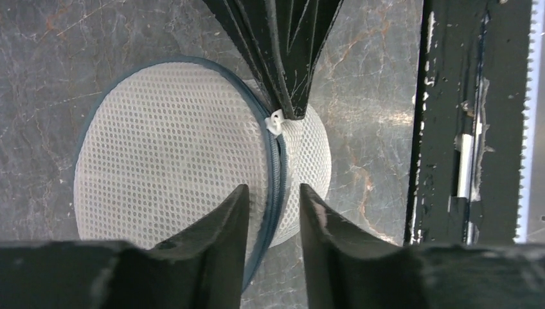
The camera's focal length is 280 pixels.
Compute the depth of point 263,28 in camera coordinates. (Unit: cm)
10.6 centimeters.

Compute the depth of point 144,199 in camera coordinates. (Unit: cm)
17.7 centimeters.

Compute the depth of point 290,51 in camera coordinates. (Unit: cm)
12.0 centimeters.

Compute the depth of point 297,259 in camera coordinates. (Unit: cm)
29.7 centimeters.

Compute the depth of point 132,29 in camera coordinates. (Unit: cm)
29.9 centimeters.

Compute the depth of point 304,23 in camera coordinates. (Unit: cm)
12.1 centimeters.

